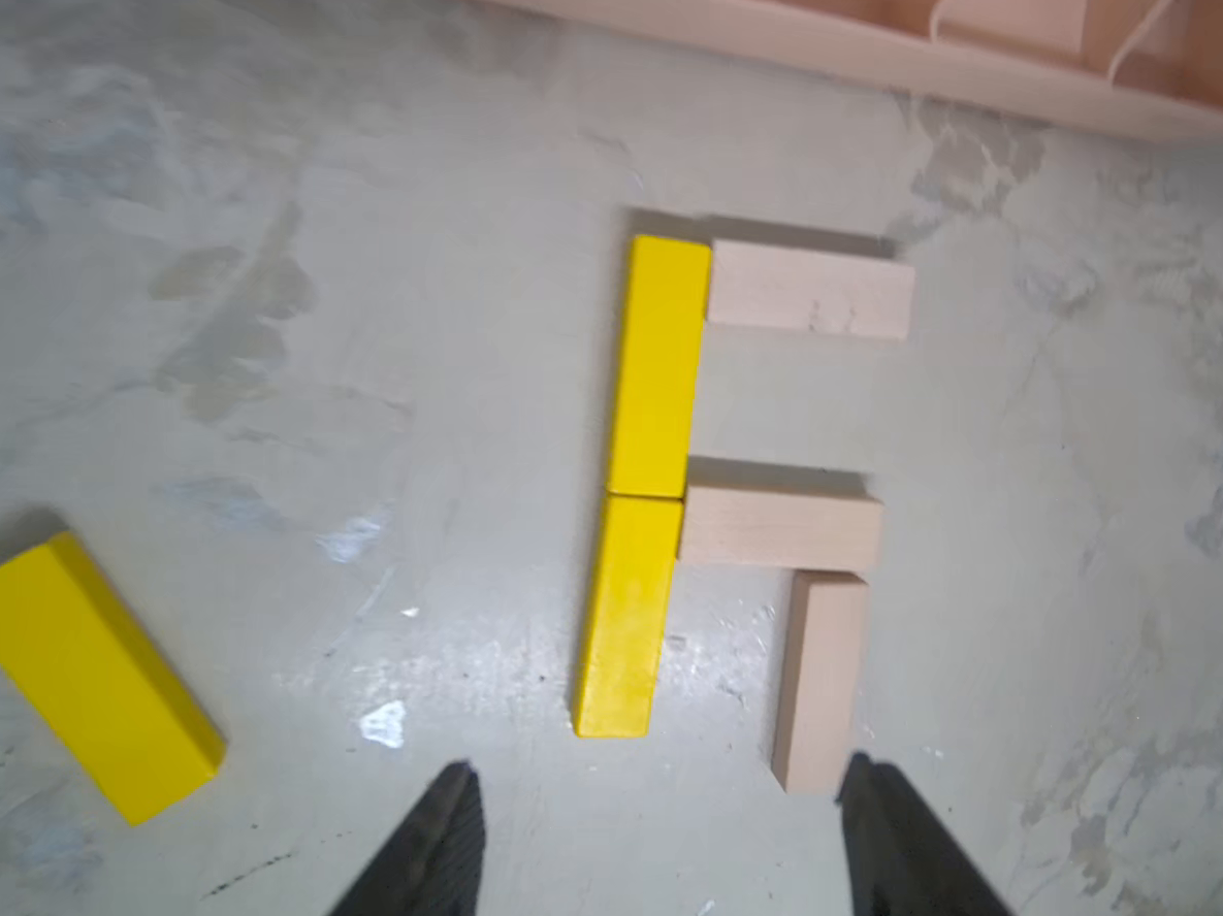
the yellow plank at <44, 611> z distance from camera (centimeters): 21.1
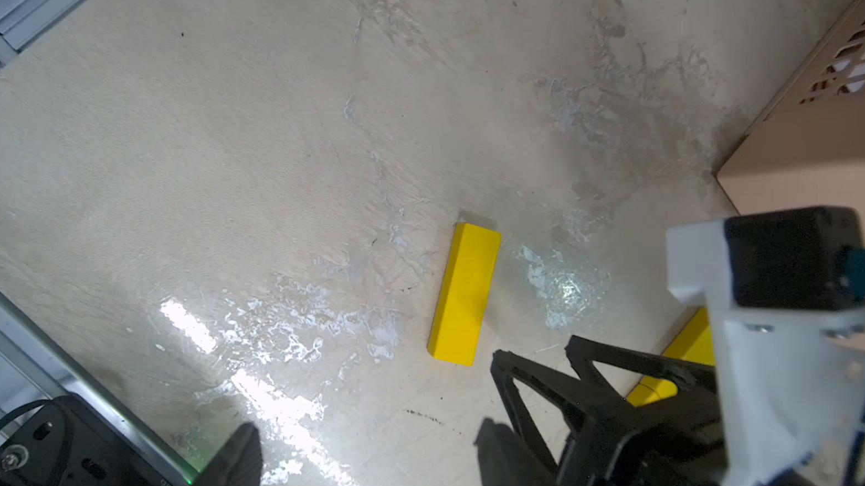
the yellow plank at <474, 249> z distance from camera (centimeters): 25.6
